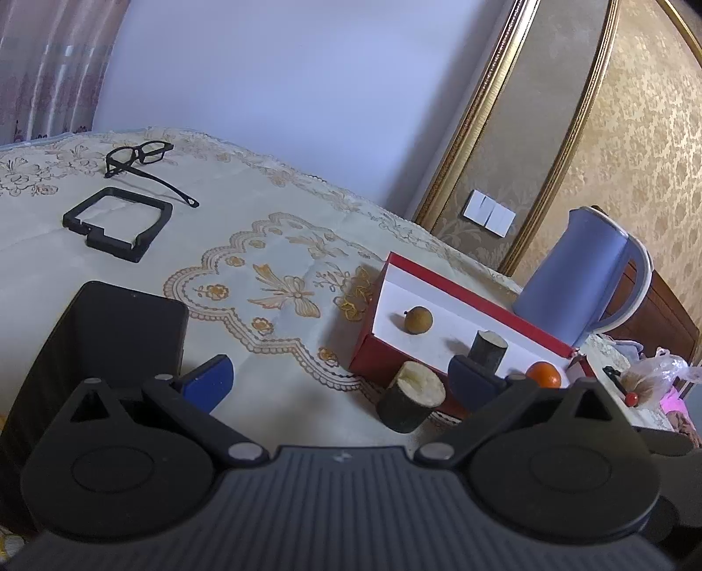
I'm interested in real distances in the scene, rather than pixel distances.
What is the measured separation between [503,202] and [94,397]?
1.052 m

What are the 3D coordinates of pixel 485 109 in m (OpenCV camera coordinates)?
(0.409, -0.479, 0.776)

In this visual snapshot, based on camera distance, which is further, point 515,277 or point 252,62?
point 515,277

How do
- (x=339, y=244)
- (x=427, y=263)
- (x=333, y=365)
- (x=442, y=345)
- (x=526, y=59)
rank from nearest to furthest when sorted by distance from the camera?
(x=333, y=365) → (x=442, y=345) → (x=339, y=244) → (x=427, y=263) → (x=526, y=59)

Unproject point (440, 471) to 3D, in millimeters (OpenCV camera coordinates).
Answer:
(19, 37, 54)

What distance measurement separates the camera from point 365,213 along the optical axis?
24.10 inches

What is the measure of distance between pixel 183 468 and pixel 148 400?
0.037 meters

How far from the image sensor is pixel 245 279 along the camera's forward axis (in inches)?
10.34

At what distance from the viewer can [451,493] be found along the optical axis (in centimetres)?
4.7

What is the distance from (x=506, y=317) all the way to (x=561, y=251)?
0.633ft

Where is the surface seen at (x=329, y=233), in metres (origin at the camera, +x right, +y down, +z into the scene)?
(-0.016, -0.061, 0.441)

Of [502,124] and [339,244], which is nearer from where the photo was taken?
[339,244]

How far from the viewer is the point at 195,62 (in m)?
0.798

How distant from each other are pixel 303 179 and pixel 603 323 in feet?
2.065

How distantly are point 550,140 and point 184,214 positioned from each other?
1039mm

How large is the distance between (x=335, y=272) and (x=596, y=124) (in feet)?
3.834

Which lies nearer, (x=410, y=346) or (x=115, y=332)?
(x=115, y=332)

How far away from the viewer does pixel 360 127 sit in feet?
2.983

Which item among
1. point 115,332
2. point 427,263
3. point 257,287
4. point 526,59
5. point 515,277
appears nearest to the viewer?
point 115,332

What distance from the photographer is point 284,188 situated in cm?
54.1

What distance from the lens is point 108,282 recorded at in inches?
7.31

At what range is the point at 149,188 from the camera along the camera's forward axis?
0.334 meters

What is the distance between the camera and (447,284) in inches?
14.67
